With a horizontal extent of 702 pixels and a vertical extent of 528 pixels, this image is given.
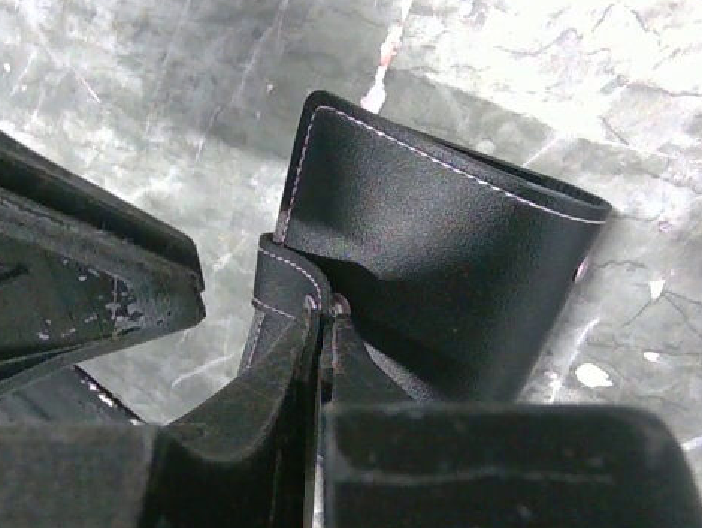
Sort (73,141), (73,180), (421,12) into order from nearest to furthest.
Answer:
(73,180), (421,12), (73,141)

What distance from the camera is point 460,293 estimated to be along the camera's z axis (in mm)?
143

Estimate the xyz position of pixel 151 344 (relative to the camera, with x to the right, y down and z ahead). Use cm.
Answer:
(-8.0, 3.2, 23.5)

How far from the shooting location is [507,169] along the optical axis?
0.459 ft

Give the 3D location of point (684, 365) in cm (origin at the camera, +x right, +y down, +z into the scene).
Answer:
(7.9, 2.4, 13.9)

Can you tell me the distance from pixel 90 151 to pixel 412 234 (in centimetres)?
13.8

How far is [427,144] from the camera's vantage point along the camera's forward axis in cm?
13.9

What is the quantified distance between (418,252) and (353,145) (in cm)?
3.1

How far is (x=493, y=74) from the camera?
0.454 feet

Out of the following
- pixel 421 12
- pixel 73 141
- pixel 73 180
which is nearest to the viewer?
pixel 73 180

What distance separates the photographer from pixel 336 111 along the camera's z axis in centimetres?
14.7

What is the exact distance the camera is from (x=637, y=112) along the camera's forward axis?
127 mm

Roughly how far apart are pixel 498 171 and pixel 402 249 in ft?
0.10

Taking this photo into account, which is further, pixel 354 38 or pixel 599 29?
pixel 354 38

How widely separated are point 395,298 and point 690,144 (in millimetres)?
75

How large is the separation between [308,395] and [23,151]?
7.5cm

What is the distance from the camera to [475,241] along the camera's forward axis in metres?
0.14

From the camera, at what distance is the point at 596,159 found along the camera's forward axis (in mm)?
134

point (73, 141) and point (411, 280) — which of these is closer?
point (411, 280)

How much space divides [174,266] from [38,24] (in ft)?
0.48

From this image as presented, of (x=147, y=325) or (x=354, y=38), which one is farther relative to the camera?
(x=354, y=38)

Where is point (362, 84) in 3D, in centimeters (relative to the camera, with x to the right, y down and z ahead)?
(0.3, -4.8, 15.5)

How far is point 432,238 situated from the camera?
0.466 feet
